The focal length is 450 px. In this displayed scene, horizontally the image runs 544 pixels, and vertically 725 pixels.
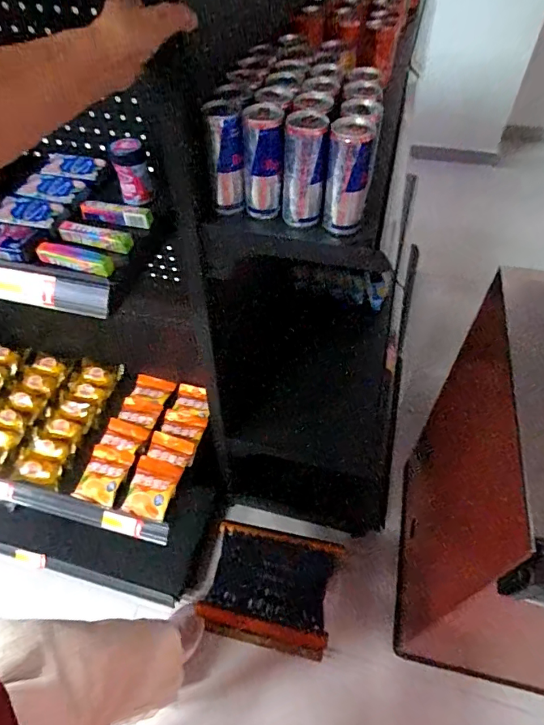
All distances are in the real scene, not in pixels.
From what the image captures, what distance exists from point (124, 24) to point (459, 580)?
1.285 metres

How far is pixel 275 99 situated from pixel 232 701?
1.298 meters

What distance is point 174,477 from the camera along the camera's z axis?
101.8 cm

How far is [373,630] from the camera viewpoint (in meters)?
1.181

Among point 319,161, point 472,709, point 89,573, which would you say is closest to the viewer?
point 319,161

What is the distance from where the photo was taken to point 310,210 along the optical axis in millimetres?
619

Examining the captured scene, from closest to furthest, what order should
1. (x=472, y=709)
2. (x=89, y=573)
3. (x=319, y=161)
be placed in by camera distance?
1. (x=319, y=161)
2. (x=472, y=709)
3. (x=89, y=573)

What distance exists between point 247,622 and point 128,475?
453 mm

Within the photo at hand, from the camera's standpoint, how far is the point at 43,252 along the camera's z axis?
0.587 m

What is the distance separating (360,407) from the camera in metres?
1.366

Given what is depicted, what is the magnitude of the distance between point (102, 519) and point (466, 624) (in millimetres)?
903

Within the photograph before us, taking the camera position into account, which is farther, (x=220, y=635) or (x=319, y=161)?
(x=220, y=635)

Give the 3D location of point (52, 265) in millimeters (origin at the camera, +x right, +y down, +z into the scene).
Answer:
(-283, -125, 586)

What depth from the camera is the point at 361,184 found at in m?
0.574

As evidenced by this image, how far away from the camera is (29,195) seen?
2.175 ft

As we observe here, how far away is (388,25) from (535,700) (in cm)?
152.5

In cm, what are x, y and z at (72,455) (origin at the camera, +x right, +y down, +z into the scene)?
(-46.0, 21.5, 104.7)

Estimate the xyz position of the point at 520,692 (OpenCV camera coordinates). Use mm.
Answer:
(597, 795, 1092)

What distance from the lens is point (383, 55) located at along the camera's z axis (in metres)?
0.897

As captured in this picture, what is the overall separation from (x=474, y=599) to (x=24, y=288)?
3.868 ft

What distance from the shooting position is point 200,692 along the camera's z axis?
3.693 ft

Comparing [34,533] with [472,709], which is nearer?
[472,709]

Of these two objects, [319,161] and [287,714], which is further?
[287,714]
